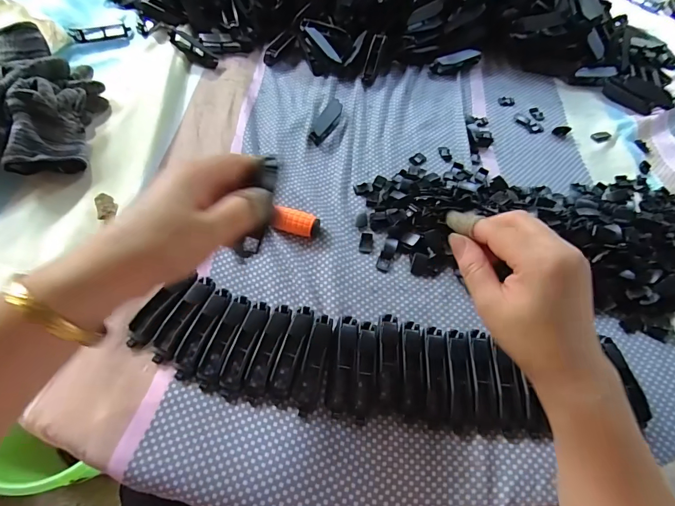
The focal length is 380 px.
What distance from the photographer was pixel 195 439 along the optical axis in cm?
26.8

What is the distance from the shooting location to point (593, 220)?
1.221ft

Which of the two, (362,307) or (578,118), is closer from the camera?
(362,307)

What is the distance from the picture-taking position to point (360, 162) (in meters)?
0.434

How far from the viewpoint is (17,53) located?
1.448 feet

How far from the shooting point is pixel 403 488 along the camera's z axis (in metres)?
0.266

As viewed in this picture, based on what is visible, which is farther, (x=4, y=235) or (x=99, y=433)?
(x=4, y=235)

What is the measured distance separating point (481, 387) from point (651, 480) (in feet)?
0.349

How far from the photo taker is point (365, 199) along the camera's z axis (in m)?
0.405

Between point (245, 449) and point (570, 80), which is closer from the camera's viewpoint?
point (245, 449)

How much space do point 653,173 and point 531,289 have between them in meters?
0.376

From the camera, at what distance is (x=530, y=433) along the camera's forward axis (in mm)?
291

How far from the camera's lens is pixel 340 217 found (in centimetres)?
38.8

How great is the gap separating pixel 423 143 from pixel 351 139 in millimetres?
87

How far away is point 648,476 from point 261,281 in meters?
0.299

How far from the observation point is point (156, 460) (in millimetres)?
260

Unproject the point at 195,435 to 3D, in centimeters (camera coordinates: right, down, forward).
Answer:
(-10.1, 12.9, 26.9)

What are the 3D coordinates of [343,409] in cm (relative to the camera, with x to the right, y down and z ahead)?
(0.4, 11.7, 28.8)

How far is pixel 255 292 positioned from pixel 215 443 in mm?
120

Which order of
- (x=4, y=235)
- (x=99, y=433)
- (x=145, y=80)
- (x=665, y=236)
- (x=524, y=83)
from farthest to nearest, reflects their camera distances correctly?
1. (x=524, y=83)
2. (x=145, y=80)
3. (x=665, y=236)
4. (x=4, y=235)
5. (x=99, y=433)

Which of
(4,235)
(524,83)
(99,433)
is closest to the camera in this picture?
(99,433)

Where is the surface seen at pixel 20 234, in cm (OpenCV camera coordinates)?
(-29.4, -1.7, 34.8)

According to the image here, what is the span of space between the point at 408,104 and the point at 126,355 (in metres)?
0.426
